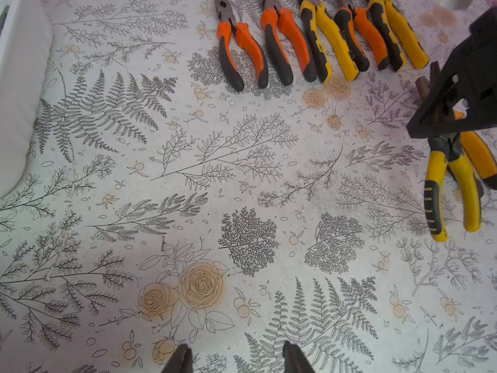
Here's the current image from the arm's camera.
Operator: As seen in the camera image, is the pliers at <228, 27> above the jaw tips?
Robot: Yes.
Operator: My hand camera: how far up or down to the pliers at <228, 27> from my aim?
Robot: Up by 0.140 metres.
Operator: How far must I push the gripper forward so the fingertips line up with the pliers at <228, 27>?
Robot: Roughly 0.280 metres.
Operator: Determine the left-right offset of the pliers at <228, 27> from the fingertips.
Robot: Left by 0.019 metres.
